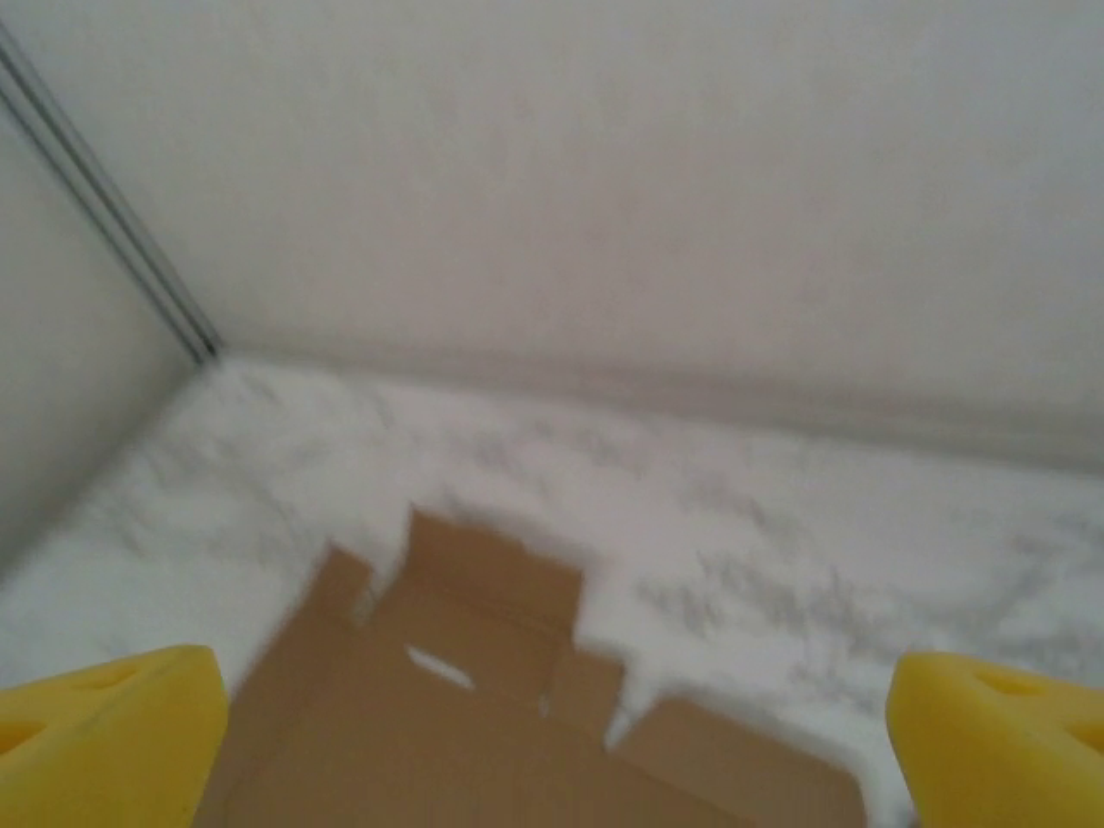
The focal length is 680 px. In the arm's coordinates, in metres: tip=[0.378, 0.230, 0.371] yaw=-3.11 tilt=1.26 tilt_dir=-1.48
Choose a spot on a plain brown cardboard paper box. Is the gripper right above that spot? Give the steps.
Plain brown cardboard paper box: pixel (347, 733)
Going straight down, the gripper lands: below the image
Gap right in the image ~ -0.209 m
Gap up in the image ~ 0.144 m
Image right, in the arm's axes = (cos(yaw), sin(yaw)) = (cos(-3.11), sin(-3.11)) = (-1.000, -0.032)
Image up, in the arm's axes = (-sin(yaw), cos(yaw)) = (0.032, -1.000)
Move = gap right * image right + gap up * image up = -0.209 * (-1.000, -0.032) + 0.144 * (0.032, -1.000) = (0.214, -0.137) m
Goal = tip + move = (0.378, 0.230) + (0.214, -0.137) = (0.592, 0.093) m
Length of the move = sqrt(0.214**2 + (-0.137)**2) = 0.254 m
Lined up (within 0.02 m)? 0.254 >= 0.02, so no
